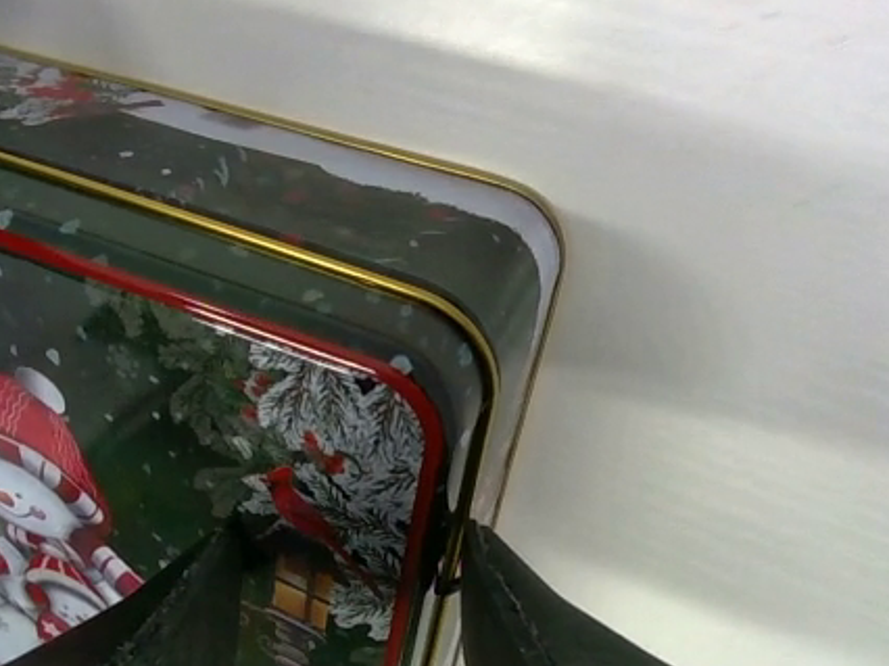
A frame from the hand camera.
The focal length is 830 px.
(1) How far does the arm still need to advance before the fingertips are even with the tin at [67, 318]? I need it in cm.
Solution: 1.9
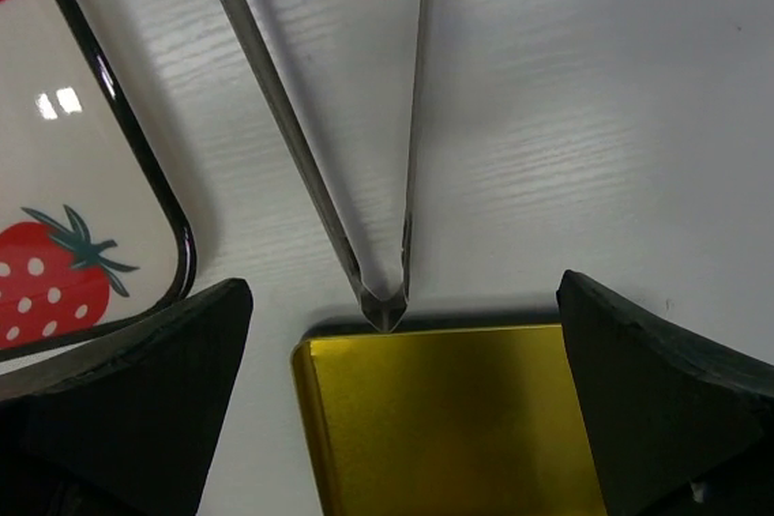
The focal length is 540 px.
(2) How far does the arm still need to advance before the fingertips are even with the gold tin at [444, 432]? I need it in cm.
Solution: 1.7
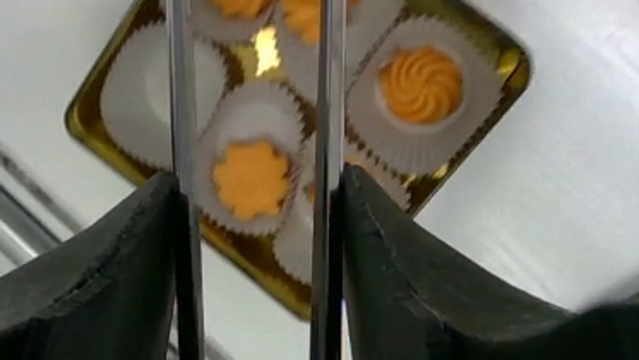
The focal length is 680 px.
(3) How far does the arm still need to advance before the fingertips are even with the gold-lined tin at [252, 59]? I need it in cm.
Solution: 15.0
